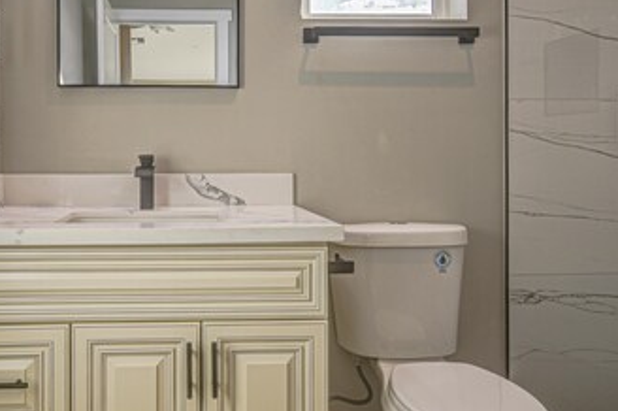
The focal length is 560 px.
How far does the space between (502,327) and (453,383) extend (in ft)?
2.00

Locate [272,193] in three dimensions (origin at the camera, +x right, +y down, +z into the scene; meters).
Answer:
(-0.13, -0.04, 1.81)

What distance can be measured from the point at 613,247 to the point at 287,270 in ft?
4.22

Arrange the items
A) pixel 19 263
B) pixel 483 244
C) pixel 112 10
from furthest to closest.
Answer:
pixel 483 244 > pixel 112 10 > pixel 19 263

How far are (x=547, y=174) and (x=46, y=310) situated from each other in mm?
1594

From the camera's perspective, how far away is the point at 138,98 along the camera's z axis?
171 cm

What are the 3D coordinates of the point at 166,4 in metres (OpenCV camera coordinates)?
(-0.46, -0.64, 1.69)

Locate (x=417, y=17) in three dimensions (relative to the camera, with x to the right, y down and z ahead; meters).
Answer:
(0.35, -0.63, 1.88)

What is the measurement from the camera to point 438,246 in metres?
1.72

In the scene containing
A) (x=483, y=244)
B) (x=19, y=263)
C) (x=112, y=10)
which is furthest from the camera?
(x=483, y=244)

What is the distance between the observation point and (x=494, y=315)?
203cm

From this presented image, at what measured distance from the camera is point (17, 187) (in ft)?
5.41

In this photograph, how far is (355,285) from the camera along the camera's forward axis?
1714mm

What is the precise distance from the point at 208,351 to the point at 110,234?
34 centimetres

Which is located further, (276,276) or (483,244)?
(483,244)

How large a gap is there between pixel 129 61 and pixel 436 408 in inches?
50.2

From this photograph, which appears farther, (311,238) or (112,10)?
(112,10)

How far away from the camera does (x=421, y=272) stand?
1.73 metres

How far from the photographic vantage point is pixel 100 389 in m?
1.24

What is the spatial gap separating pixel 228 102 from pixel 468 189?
84 centimetres

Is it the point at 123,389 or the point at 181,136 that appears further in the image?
the point at 181,136

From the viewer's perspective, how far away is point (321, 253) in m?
1.32

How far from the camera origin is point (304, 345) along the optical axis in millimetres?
1328
